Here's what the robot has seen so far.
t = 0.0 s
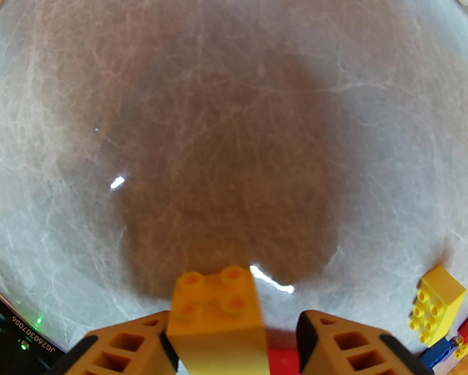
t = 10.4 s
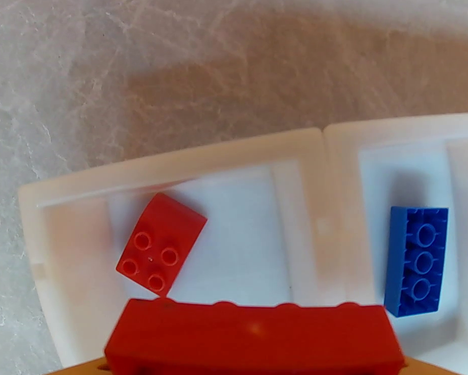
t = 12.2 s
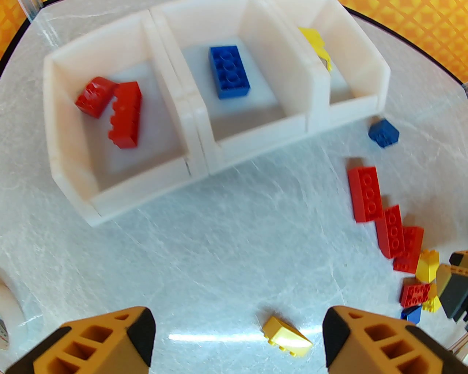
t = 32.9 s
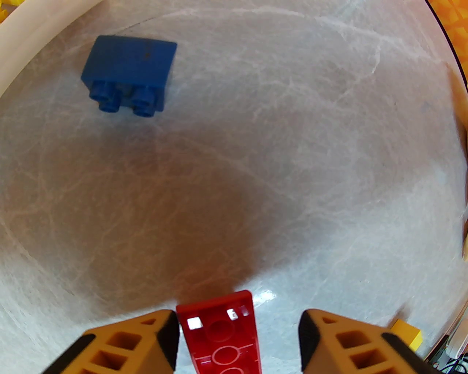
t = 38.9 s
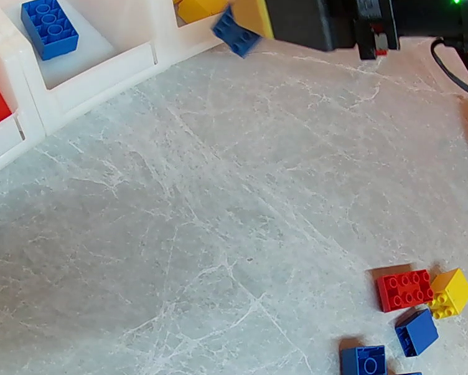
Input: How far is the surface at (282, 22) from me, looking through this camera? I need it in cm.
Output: about 21.0 centimeters
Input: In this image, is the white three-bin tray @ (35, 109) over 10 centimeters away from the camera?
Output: yes
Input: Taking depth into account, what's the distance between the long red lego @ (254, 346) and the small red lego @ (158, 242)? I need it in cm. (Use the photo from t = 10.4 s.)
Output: about 11.9 centimeters
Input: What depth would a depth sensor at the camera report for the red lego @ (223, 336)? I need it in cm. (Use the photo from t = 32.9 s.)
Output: about 9.6 centimeters
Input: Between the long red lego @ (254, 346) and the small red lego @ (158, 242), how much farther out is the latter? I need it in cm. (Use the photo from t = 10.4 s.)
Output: about 11.1 centimeters
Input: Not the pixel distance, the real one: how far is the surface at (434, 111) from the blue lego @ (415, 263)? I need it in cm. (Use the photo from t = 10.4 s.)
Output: about 10.4 centimeters
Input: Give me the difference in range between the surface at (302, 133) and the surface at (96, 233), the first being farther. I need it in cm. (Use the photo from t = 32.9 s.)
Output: about 2.7 centimeters
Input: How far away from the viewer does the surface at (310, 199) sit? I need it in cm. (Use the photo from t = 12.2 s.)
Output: about 26.1 centimeters
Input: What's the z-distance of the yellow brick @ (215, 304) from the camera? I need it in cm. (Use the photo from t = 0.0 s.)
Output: about 7.4 centimeters
